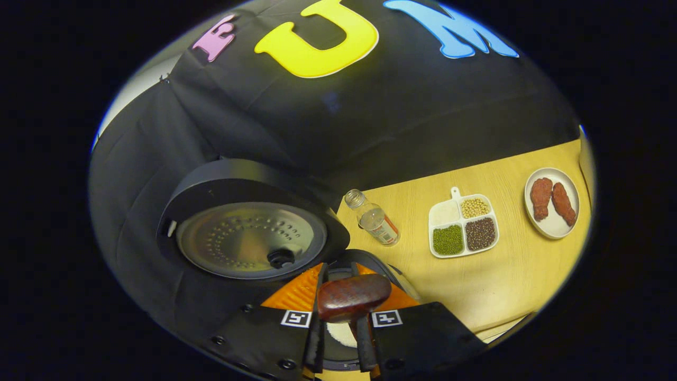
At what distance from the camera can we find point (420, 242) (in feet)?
1.115

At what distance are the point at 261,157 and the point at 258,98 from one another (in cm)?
25.1

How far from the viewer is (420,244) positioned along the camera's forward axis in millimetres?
336

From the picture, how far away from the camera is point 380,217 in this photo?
0.321 meters

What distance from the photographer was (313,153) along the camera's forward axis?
1.753 feet

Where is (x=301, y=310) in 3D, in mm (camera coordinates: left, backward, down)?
(21, -74, 76)

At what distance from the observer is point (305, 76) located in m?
0.333

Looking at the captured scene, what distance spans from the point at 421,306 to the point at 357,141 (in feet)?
1.521

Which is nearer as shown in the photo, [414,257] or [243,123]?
[414,257]

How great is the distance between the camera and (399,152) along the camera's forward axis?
445 millimetres

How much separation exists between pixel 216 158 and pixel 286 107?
432mm

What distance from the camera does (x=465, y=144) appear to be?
1.130 ft

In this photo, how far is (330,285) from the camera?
79 mm

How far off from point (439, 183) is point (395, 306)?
0.433 meters

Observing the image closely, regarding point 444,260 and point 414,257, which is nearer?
point 444,260

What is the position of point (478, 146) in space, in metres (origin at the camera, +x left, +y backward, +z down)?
(-0.391, -0.330, -0.151)

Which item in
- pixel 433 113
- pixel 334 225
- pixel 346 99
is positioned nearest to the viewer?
pixel 334 225

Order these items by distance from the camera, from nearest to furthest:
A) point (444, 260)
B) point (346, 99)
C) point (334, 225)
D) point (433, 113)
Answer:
point (334, 225) < point (444, 260) < point (433, 113) < point (346, 99)

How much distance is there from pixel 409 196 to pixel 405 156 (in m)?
0.129

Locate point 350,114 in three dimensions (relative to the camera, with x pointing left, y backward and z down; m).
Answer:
(-0.033, -0.400, -0.240)

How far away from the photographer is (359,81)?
0.316m

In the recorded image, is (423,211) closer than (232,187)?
No

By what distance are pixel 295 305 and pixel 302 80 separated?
0.507m
